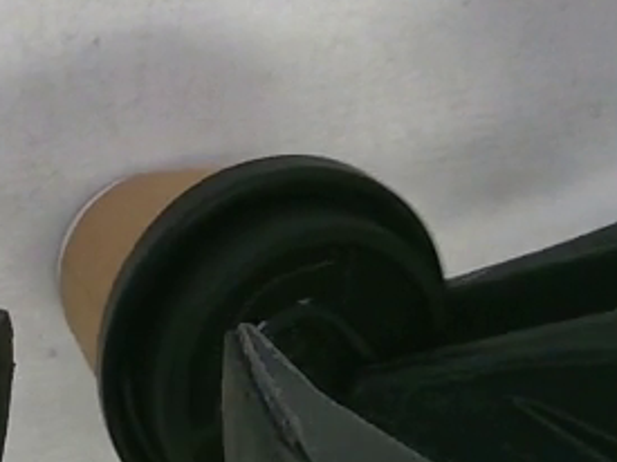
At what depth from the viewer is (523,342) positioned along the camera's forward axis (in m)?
0.187

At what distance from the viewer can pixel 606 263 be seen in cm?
21.4

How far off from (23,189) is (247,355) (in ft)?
0.525

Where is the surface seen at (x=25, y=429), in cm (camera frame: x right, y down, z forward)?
(-9.1, 6.4, 27.5)

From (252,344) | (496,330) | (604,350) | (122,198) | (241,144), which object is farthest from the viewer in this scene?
(241,144)

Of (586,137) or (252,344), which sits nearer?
(252,344)

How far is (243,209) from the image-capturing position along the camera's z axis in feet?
0.622

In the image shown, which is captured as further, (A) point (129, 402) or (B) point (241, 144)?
(B) point (241, 144)

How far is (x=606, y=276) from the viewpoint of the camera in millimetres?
215

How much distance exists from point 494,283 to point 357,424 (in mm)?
128

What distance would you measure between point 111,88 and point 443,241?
0.136 meters

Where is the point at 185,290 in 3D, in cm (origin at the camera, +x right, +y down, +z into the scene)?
(-2.6, 1.2, 18.1)

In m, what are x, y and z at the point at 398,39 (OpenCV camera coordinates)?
(0.029, -0.065, 0.311)

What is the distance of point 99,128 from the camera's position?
0.269 m

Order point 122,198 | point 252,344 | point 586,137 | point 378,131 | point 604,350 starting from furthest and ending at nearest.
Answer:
point 586,137, point 378,131, point 122,198, point 604,350, point 252,344

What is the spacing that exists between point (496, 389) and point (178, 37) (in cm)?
15.1

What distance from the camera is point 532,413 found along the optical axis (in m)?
0.184

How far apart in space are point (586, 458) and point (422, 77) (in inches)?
6.62

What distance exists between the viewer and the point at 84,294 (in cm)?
23.5

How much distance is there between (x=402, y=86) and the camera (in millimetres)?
315

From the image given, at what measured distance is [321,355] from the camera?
0.640ft

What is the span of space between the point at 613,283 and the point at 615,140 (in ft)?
0.527

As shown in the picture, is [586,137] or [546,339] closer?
[546,339]
